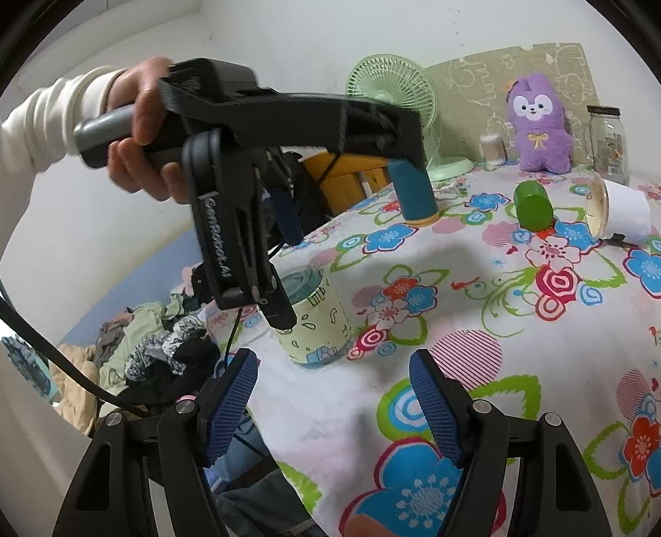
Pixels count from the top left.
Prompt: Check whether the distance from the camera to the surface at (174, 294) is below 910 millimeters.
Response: Nope

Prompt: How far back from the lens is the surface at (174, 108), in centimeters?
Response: Its depth is about 8.3 centimeters.

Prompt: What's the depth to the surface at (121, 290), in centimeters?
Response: 107.6 centimeters.

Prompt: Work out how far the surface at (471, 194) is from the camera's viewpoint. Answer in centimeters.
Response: Looks like 41.5 centimeters.

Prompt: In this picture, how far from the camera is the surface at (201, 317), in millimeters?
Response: Maybe 459 millimeters.

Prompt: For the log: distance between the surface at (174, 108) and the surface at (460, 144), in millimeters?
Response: ~720 millimeters

